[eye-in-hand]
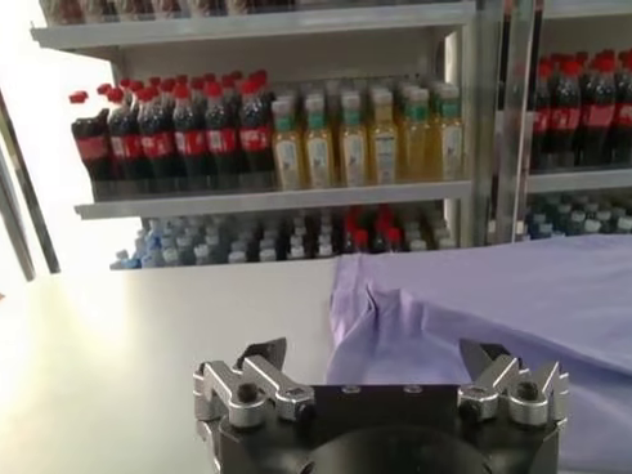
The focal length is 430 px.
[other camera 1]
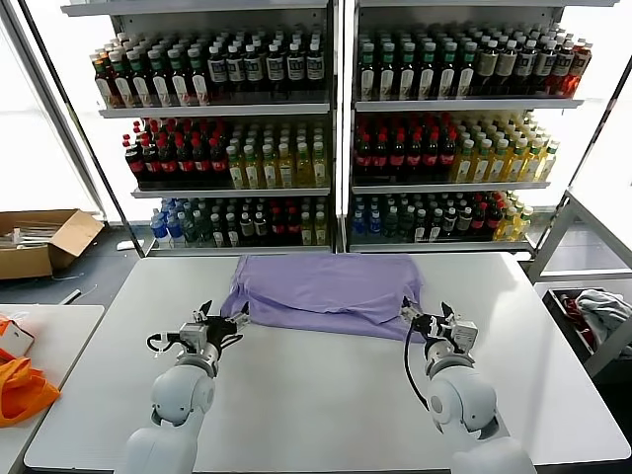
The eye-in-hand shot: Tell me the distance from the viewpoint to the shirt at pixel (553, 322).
approximately 12.0 inches
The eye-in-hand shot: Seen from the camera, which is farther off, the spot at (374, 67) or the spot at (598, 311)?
the spot at (374, 67)
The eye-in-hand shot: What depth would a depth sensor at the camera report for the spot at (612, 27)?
approximately 44.0 inches
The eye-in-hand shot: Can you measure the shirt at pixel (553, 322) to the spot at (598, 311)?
approximately 1.7 inches
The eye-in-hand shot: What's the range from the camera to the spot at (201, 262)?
approximately 40.8 inches
